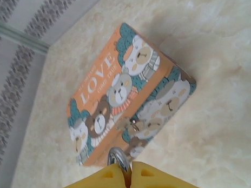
Query: Between the spot at (x=183, y=88) and the spot at (x=1, y=155), which is at greater depth?
A. the spot at (x=183, y=88)
B. the spot at (x=1, y=155)
Result: B. the spot at (x=1, y=155)
Query: Looking from the camera, how much further away is the spot at (x=3, y=26) than the spot at (x=234, y=13)?
A. 567 millimeters
B. 195 millimeters
C. 333 millimeters
Result: A. 567 millimeters
Query: Compared with the spot at (x=110, y=90), is the spot at (x=226, y=100) closer to the camera?
A. Yes
B. No
Result: A. Yes
Query: I need the actual distance from the small metal clasp at (x=135, y=123) to the spot at (x=3, y=26), not the on-screen one.
A. 1670 millimeters
B. 806 millimeters
Result: B. 806 millimeters
